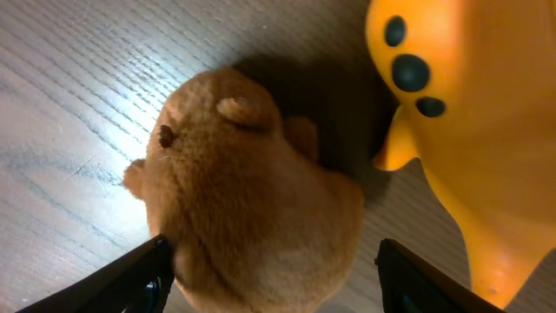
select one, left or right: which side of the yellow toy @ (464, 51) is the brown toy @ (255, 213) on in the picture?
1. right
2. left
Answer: 2.
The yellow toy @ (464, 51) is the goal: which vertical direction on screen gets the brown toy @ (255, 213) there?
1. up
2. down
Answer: 1.
